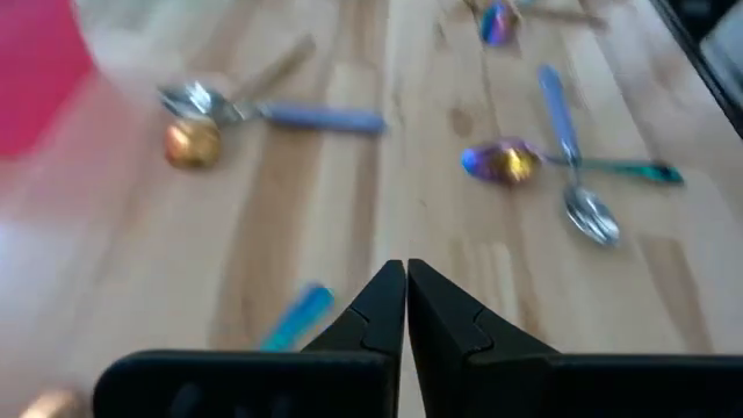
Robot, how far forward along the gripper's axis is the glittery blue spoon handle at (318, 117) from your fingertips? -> 8 inches.
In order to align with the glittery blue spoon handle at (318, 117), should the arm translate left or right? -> Left.
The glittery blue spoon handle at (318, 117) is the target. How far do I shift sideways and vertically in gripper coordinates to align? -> Left 2 inches; up 1 inch.
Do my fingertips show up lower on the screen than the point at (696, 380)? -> No.
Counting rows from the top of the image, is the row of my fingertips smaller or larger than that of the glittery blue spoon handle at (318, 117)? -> The row number is larger for the fingertips.
